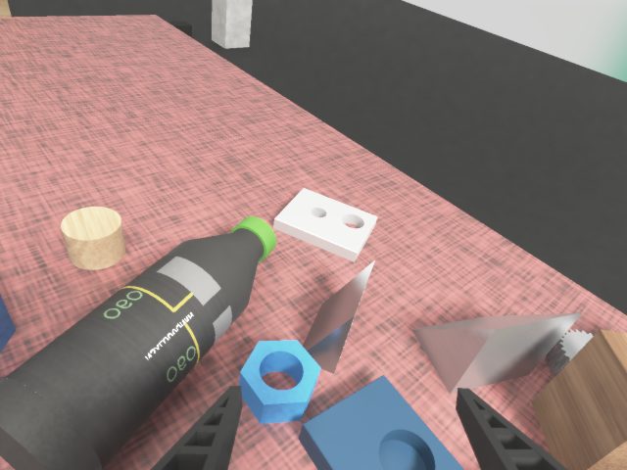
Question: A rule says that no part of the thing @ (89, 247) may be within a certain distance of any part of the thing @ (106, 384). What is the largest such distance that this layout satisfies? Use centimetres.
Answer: 4.9

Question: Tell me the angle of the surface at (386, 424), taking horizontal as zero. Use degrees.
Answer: 0

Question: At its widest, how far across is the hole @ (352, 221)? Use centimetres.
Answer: 2.0

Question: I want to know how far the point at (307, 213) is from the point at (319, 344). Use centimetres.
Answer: 14.2

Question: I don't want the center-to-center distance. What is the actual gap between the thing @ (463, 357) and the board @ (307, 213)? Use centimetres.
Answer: 7.2

